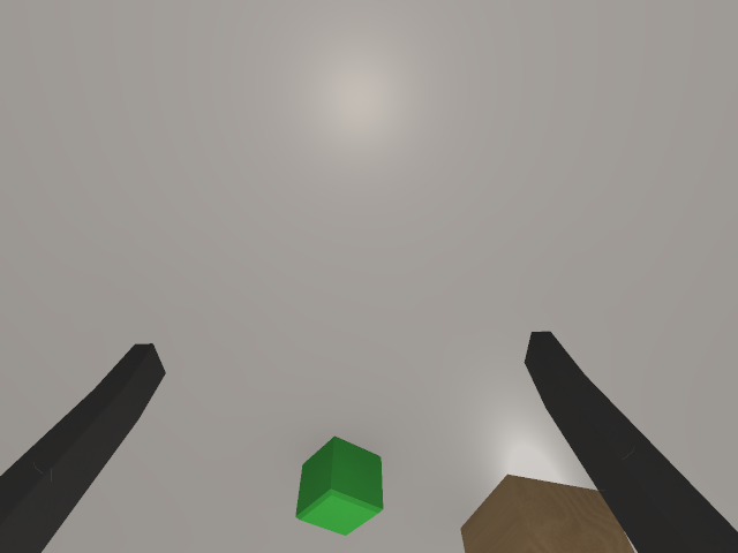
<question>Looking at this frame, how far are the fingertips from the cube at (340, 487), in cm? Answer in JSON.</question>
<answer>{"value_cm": 6.2}</answer>
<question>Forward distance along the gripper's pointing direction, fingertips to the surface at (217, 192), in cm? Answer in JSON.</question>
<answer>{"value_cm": 1.7}</answer>
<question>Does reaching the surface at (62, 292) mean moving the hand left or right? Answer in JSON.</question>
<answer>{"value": "left"}</answer>
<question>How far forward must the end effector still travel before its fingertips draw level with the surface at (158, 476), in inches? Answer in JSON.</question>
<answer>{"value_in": 0.7}</answer>
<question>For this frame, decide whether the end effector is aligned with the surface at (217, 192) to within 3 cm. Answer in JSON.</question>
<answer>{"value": false}</answer>
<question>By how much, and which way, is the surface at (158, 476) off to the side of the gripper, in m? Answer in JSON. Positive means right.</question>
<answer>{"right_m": -0.082}</answer>
